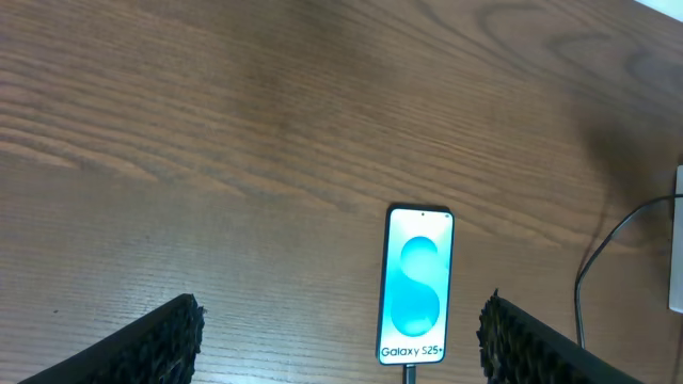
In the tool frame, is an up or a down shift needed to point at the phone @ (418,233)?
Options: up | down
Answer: down
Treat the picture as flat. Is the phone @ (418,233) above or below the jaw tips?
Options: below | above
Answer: above
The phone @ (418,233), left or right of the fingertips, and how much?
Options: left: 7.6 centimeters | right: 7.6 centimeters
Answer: right: 7.6 centimeters
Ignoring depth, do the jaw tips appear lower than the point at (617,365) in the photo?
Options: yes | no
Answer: no
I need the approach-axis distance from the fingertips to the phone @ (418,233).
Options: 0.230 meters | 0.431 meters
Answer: 0.230 meters
